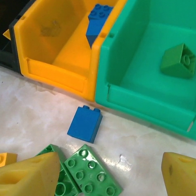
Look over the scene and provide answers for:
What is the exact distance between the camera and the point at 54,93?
0.816 ft

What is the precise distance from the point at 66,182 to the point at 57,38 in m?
0.207

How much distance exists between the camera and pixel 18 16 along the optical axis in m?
0.216

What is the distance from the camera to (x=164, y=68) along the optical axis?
20.3 centimetres

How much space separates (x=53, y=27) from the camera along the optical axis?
0.806 ft

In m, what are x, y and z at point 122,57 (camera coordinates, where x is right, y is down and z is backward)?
(0.030, -0.049, -0.194)

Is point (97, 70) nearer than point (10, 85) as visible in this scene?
Yes

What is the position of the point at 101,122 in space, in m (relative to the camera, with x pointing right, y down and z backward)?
(0.005, 0.032, -0.211)

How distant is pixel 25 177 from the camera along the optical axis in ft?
0.216

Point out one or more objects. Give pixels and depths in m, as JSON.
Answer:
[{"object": "green bin", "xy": [150, 108], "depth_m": 0.162}]

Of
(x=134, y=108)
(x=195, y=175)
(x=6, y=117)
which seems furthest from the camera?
(x=6, y=117)

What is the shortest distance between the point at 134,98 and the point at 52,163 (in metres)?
0.108

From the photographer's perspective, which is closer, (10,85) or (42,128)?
(42,128)

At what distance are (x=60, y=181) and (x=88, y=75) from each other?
0.119 m

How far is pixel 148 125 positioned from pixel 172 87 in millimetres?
60

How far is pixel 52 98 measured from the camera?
0.247 meters

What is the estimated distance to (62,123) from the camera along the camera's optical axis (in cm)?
22.5

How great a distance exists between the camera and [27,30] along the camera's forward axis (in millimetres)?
213
